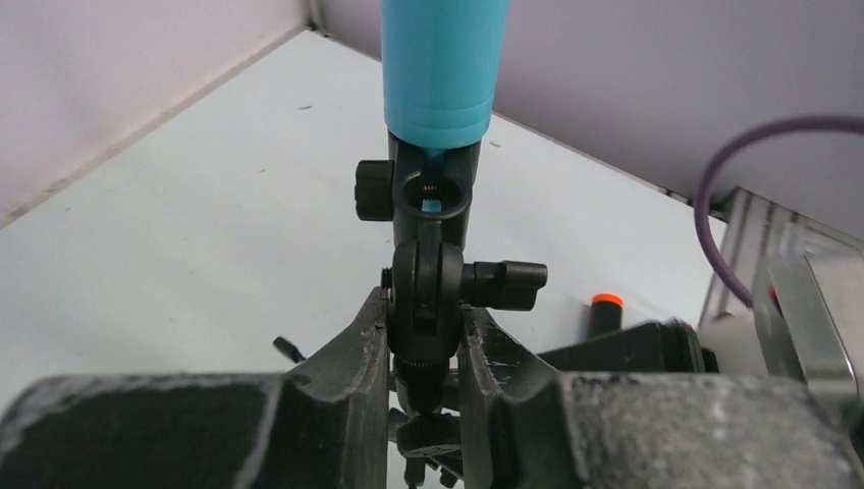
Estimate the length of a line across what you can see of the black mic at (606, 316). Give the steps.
True size: about 3.2 cm
Opposite edges: (589, 315), (621, 318)
Size in pixels = sqrt((621 - 589)^2 + (318 - 315)^2) = 32 px
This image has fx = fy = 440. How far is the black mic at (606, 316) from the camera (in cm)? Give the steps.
Distance from the camera = focal length * true size / size in pixels = 440 * 3.2 / 32 = 44.0 cm
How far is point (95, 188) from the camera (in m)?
0.518
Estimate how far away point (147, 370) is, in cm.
41.0
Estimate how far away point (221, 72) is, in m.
0.662
